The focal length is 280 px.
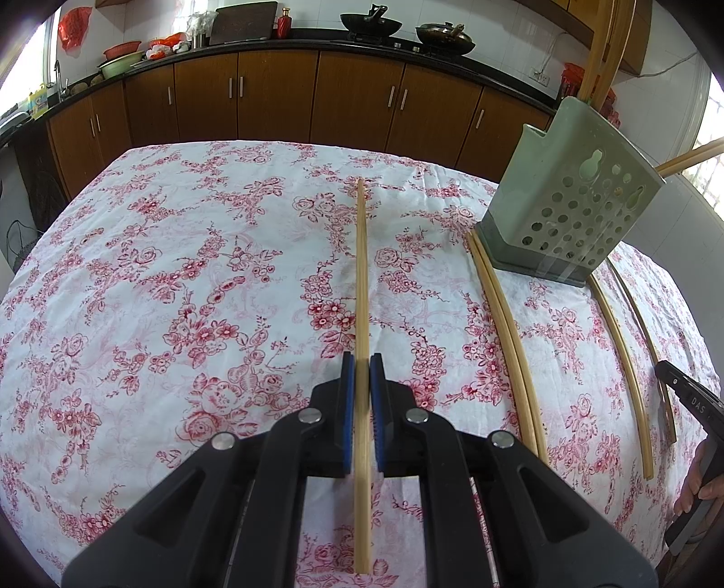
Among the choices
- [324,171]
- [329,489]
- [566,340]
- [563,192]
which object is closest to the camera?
[329,489]

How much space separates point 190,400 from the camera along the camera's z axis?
0.10 metres

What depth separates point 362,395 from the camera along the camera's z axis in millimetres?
117

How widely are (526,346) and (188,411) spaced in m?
0.20

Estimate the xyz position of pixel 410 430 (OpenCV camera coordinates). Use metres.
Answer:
(0.015, 0.041, 0.075)

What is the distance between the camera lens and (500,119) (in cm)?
104.8

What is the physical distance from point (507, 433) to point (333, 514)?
0.08 m

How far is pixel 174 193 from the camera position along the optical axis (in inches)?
7.71

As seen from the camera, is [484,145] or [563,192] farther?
[484,145]

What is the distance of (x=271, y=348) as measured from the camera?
0.425 feet

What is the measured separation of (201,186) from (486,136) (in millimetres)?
1400

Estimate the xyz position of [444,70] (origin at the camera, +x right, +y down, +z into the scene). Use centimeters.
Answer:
(37.5, -100.7, 89.9)

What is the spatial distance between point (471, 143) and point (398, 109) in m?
0.41

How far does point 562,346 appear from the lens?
161 mm

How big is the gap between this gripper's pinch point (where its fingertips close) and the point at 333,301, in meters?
0.04

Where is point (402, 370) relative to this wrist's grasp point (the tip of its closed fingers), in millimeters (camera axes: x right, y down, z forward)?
(21, 3, 4)

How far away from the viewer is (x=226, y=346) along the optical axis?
0.409 ft

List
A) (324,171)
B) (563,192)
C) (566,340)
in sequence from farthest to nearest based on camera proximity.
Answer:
1. (324,171)
2. (566,340)
3. (563,192)

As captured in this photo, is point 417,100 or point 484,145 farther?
point 484,145

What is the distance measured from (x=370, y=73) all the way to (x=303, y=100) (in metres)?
0.34

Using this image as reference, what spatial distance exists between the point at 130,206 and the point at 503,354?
0.32 meters

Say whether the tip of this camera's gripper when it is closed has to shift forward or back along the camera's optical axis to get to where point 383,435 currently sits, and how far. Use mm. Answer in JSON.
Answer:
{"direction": "back", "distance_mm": 55}

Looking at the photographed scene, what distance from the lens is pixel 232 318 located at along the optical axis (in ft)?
0.44

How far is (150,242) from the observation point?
15.7cm

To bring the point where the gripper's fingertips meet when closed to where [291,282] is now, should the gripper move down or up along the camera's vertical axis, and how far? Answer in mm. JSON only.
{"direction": "up", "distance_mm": 42}

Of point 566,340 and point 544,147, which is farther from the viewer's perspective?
point 566,340

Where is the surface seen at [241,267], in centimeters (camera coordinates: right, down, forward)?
(-7.2, -1.7, 15.8)
